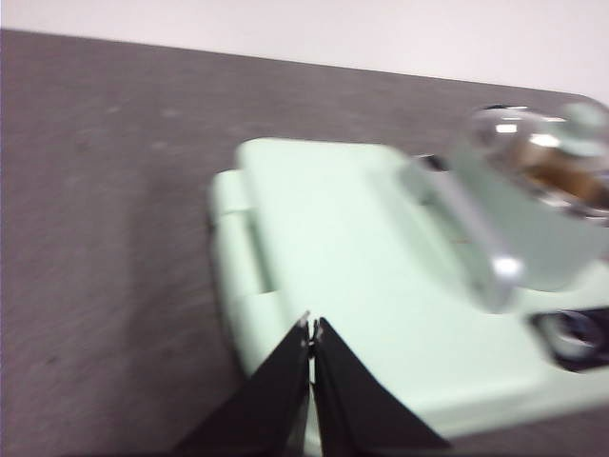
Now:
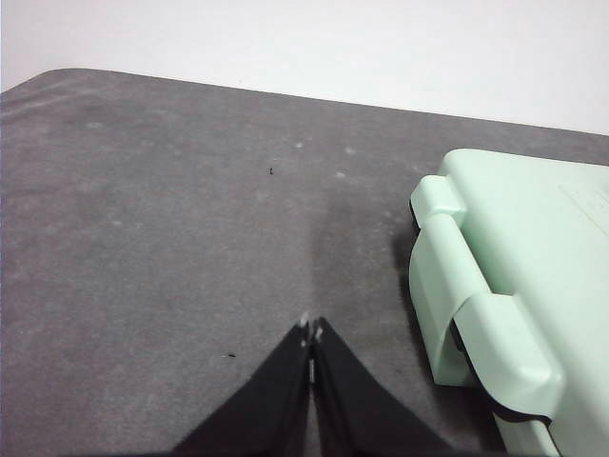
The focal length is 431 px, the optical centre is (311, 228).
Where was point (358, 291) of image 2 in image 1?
[174, 276]
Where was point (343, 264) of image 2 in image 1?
[160, 249]
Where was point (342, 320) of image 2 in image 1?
[158, 307]
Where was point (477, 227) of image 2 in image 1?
[258, 225]
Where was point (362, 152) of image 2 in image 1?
[182, 115]
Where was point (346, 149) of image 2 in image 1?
[165, 112]
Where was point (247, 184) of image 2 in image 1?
[56, 167]
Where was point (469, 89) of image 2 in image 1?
[290, 33]
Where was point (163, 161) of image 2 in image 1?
out of view
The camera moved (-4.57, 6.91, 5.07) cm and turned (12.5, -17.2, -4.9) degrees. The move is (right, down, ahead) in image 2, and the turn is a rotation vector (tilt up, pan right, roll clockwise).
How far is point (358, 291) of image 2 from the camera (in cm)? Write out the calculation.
In image 1: (174, 276)
Lens distortion: small
Corrected for the turn = (174, 276) rotated by (-12.5, 17.2, 4.9) degrees = (297, 364)
Shift in y = 364 − 291 = 73 px
Pixels from centre = 364 − 228 = 136 px
Depth = (focal length × move down − pixels from centre × move ahead) ÷ shift = (431 × 6.91 − 136 × 5.07) ÷ 73 = (2978.21 − 689.52) ÷ 73 = 2288.69 ÷ 73 = 31.4 cm
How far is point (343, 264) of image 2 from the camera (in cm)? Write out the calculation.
In image 1: (160, 249)
Lens distortion: small
Corrected for the turn = (160, 249) rotated by (-12.5, 17.2, 4.9) degrees = (288, 335)
Shift in y = 335 − 264 = 71 px
Pixels from centre = 335 − 228 = 107 px
Depth = (focal length × move down − pixels from centre × move ahead) ÷ shift = (431 × 6.91 − 107 × 5.07) ÷ 71 = (2978.21 − 542.49) ÷ 71 = 2435.72 ÷ 71 = 34.3 cm
